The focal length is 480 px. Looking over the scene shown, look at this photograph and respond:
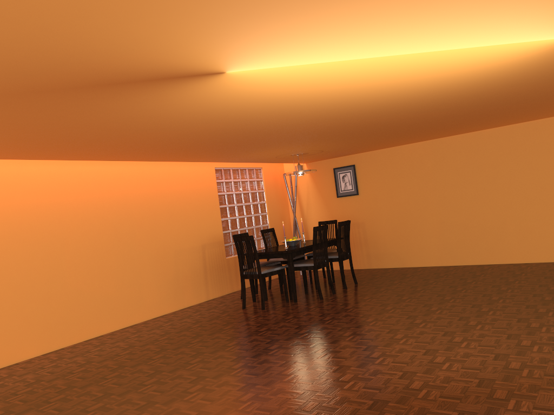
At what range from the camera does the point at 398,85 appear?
9.85 feet

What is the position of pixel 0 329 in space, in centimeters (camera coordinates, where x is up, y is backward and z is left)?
(-104, -409, 235)

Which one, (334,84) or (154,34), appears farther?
(334,84)

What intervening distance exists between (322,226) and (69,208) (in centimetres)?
263

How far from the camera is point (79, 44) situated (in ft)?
5.65

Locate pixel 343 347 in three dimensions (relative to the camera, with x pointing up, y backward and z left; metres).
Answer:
(-1.00, -3.42, -0.47)

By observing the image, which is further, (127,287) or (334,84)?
(127,287)

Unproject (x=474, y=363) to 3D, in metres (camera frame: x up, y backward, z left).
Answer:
(-0.91, -2.80, -1.15)

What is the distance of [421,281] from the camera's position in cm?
559

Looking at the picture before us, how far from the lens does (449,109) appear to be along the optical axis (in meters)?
4.17

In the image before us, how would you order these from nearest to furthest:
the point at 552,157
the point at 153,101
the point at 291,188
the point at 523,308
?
1. the point at 153,101
2. the point at 523,308
3. the point at 552,157
4. the point at 291,188

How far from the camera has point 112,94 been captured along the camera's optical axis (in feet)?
7.90

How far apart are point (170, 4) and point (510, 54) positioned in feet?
6.42

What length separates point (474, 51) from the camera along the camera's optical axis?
2465 mm

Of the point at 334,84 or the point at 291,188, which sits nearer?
the point at 334,84

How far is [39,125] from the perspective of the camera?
2.87 meters

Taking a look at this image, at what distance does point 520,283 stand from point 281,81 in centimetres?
358

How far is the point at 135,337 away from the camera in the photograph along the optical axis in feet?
14.9

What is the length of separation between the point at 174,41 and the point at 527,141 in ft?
17.3

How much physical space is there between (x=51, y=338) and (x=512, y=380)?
12.6 feet

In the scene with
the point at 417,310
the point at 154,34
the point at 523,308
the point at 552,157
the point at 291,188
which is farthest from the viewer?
the point at 291,188

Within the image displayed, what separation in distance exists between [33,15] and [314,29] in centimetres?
99

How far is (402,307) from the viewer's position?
173 inches
